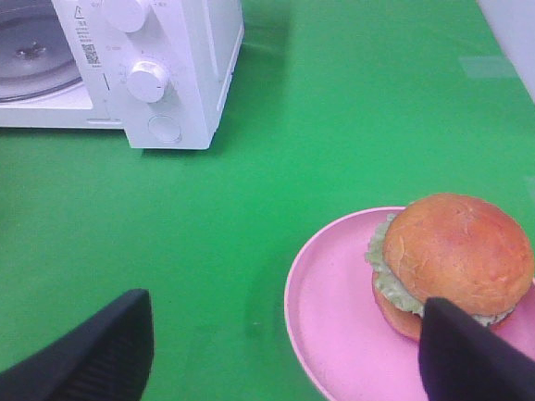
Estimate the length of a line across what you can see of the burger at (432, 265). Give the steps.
True span: about 11.6 cm
Edge pixels: (373, 278), (530, 246)
Span in the image = sqrt((530 - 373)^2 + (278 - 246)^2) = 160 px
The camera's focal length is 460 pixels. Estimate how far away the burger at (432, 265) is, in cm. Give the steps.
Depth = focal length * true span / span in the image = 460 * 11.6 / 160 = 33.4 cm
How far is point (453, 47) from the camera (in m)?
0.696
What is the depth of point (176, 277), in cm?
43.2
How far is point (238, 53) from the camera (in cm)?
69.0
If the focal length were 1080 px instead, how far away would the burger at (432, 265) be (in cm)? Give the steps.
Depth = focal length * true span / span in the image = 1080 * 11.6 / 160 = 78.3 cm
